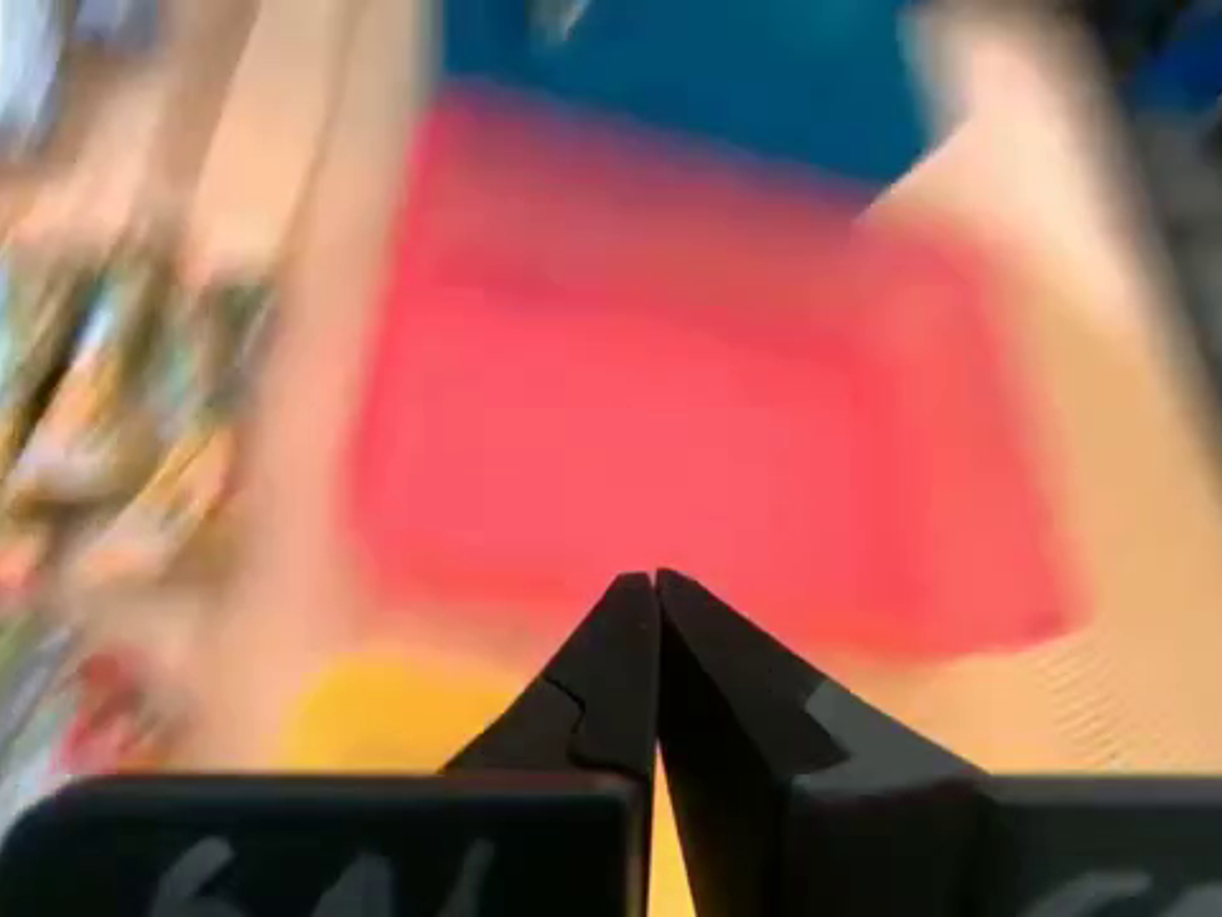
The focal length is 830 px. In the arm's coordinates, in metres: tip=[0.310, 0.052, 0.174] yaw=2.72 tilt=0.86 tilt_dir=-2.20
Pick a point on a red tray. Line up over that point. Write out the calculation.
Red tray: at (693, 390)
Going straight down, the gripper lands at: (466, 768)
Gap right in the picture ~ 0.089 m
Gap up in the picture ~ 0.158 m
Picture right, in the arm's axes = (cos(yaw), sin(yaw)) = (cos(2.72), sin(2.72)) = (-0.912, 0.409)
Picture up, in the arm's axes = (-sin(yaw), cos(yaw)) = (-0.409, -0.912)
Move = gap right * picture right + gap up * picture up = 0.089 * (-0.912, 0.409) + 0.158 * (-0.409, -0.912) = (-0.146, -0.108) m
New position = tip + move = (0.310, 0.052) + (-0.146, -0.108) = (0.164, -0.056) m
Length of the move = sqrt((-0.146)**2 + (-0.108)**2) = 0.182 m
Already lined up (within 0.02 m)? 0.182 >= 0.02, so no
